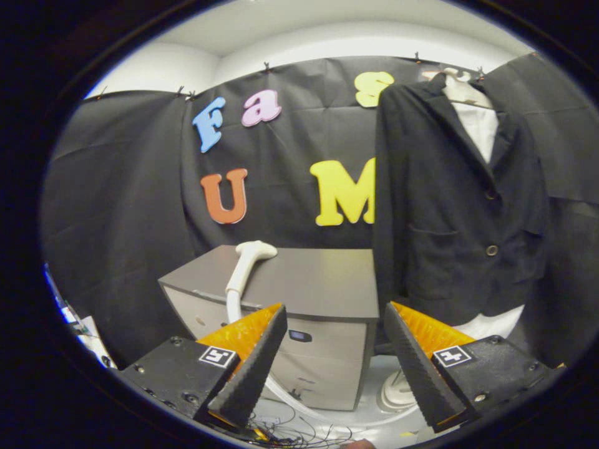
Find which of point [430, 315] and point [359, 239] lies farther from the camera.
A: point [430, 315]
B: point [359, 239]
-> B
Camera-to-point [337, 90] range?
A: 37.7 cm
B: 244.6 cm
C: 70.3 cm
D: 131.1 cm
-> C
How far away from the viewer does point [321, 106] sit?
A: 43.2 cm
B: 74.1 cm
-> B
